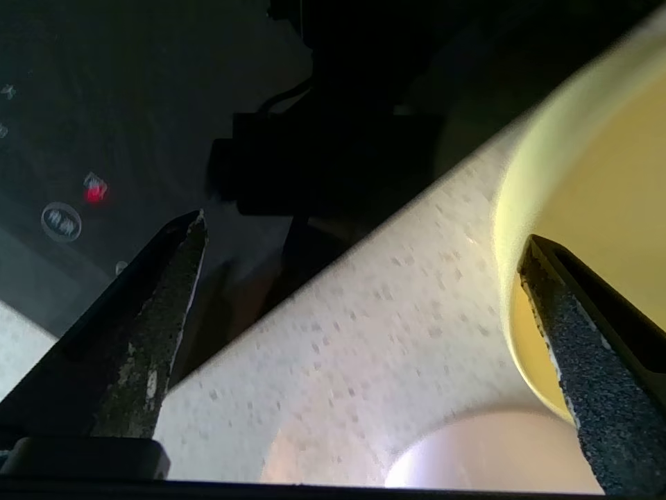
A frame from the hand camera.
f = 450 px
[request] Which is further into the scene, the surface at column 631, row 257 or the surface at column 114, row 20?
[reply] The surface at column 631, row 257
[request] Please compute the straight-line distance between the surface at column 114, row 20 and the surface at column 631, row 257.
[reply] Roughly 17.6 centimeters
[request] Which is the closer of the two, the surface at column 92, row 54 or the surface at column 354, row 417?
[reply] The surface at column 92, row 54
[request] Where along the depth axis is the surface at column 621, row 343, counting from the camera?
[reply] Roughly 8.4 centimeters
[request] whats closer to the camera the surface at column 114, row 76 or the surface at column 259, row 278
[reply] The surface at column 114, row 76
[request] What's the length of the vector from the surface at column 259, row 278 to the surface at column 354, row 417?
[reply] Roughly 7.8 centimeters
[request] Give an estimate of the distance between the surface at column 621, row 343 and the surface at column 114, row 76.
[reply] Roughly 13.7 centimeters
